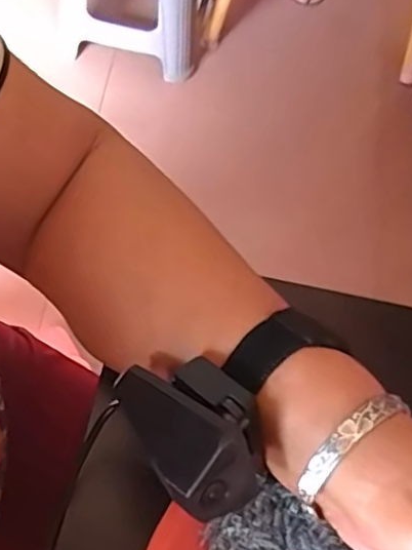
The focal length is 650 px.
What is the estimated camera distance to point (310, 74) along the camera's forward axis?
1.600m

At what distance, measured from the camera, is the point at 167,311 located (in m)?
0.282

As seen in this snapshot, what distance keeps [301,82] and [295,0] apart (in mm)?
209

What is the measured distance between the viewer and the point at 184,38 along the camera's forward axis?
137.2 centimetres

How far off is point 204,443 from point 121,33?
1.317 meters

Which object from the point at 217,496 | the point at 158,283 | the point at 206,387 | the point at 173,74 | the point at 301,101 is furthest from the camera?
the point at 301,101

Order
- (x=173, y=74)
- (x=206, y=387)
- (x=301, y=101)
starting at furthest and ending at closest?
(x=301, y=101) → (x=173, y=74) → (x=206, y=387)

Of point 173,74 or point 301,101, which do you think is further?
point 301,101

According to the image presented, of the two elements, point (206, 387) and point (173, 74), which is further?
point (173, 74)

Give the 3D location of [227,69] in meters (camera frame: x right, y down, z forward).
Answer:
(0.049, -0.512, 1.652)

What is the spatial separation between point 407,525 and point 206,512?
0.210 ft

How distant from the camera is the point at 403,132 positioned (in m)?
1.513

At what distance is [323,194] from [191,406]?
137.9 centimetres

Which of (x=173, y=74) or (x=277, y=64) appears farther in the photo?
(x=277, y=64)

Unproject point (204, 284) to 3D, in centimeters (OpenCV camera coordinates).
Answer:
(-0.1, 0.4, 27.6)

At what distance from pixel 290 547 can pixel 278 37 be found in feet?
4.963

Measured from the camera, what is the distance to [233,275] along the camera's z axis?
0.279 metres

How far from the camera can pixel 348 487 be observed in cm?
22.0

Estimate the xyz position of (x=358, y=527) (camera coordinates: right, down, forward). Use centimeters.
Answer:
(5.1, 8.6, 22.1)

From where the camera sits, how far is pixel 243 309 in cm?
26.7

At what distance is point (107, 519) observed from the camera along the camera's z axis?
1.529 ft

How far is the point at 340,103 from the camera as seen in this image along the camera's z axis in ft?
5.135
